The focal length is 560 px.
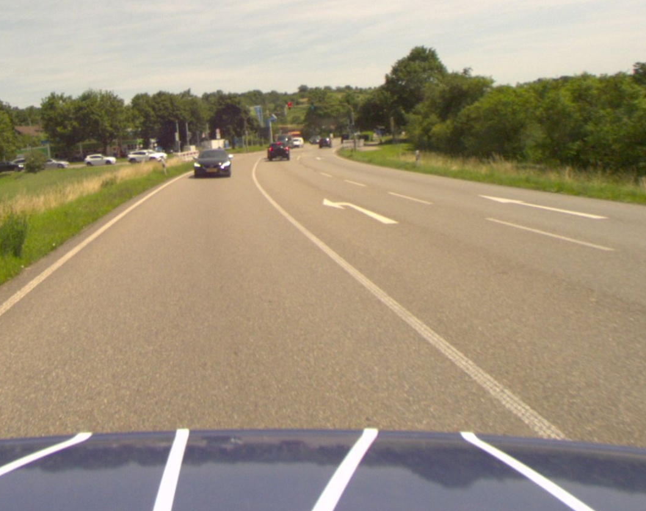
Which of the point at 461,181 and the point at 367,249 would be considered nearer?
the point at 367,249

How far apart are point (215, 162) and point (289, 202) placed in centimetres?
1218

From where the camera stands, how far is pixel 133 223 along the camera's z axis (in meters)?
11.7

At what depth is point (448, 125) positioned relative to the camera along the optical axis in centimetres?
5243

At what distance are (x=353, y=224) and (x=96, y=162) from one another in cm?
6421

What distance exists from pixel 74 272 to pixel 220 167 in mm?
20431

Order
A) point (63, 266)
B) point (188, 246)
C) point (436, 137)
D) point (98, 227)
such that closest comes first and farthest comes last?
point (63, 266) < point (188, 246) < point (98, 227) < point (436, 137)

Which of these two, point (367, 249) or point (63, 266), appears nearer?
point (63, 266)

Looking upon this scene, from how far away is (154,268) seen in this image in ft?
24.6

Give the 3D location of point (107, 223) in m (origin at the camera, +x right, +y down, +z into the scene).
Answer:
(-4.79, -0.61, 11.65)

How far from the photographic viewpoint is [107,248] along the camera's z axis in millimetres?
8808

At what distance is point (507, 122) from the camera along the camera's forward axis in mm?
38748

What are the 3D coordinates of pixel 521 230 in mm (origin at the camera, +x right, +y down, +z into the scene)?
(3226, -523, 10888)

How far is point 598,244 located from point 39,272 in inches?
326

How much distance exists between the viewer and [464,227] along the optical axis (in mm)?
11289

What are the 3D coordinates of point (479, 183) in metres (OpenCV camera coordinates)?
(5.20, -2.65, 21.60)

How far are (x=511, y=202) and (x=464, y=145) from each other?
32.8 meters

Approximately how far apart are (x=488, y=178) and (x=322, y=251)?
15.4m

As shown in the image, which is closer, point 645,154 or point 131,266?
point 131,266

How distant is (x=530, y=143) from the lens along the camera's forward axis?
38.0m

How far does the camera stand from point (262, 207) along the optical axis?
580 inches

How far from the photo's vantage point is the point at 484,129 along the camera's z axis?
39822mm

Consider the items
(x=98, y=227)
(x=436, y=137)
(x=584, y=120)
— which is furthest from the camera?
(x=436, y=137)
